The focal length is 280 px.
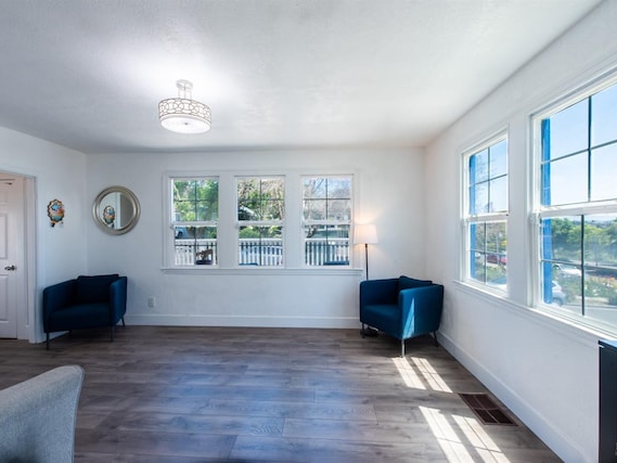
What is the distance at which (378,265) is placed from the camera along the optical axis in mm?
3883

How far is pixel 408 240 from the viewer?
3856 millimetres

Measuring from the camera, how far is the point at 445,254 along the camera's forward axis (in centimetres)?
328

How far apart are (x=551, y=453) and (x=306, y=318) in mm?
2670

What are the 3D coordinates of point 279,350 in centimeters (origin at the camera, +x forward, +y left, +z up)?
(314, 33, -135)

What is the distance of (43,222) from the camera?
3.47m

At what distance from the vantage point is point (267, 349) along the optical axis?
3176 millimetres

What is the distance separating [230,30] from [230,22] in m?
0.07

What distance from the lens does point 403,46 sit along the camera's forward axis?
5.62ft

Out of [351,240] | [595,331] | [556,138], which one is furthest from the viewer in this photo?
[351,240]

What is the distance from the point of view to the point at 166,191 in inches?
157

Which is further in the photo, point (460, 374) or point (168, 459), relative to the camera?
point (460, 374)

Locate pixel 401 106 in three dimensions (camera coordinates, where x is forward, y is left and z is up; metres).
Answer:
(2.57, -0.86, 1.15)

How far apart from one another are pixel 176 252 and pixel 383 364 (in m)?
3.16

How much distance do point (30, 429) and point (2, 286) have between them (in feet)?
12.5

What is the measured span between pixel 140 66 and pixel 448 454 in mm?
3197

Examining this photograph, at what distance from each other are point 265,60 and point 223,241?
105 inches

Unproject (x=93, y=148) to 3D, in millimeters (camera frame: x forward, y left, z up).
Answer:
(3774, 2924, 1135)

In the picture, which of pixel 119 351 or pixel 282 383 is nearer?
pixel 282 383

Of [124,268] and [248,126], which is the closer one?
[248,126]

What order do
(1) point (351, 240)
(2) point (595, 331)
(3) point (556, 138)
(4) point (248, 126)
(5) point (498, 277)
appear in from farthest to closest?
(1) point (351, 240) > (4) point (248, 126) > (5) point (498, 277) > (3) point (556, 138) > (2) point (595, 331)

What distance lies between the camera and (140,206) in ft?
13.2

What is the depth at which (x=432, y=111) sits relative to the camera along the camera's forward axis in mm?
2680
